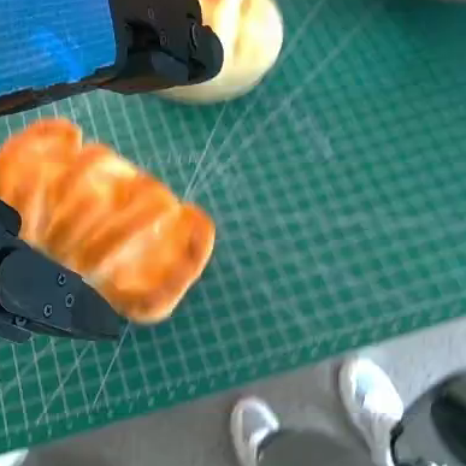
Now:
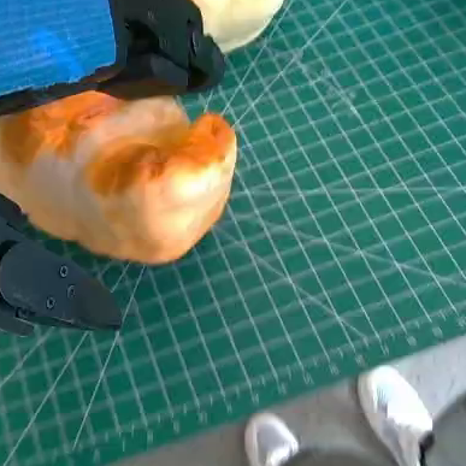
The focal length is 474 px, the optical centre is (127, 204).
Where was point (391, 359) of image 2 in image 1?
[341, 353]
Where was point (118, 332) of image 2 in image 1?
[128, 324]
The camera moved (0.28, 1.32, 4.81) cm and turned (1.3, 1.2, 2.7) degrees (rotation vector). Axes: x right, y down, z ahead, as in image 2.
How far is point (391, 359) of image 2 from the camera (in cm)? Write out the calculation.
Match in image 1: (341, 353)
Lens distortion: small
Corrected for the turn = (341, 353) rotated by (-1.3, -1.2, -2.7) degrees = (338, 353)
Shift in x = 338 - 391 = -53 px
Pixels from centre = 338 - 127 = 211 px
Depth = (focal length * move right - pixels from centre * move ahead) / shift = (474 * 0.28 - 211 * 4.81) / (-53) = (132.72 - 1014.91) / (-53) = -882.19 / (-53) = 16.6 cm
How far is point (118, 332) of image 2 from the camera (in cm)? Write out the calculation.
Match in image 1: (128, 324)
Lens distortion: small
Corrected for the turn = (128, 324) rotated by (-1.3, -1.2, -2.7) degrees = (124, 336)
Shift in x = 124 - 118 = 6 px, too small to triangulate
Depth ~ 17.6 cm
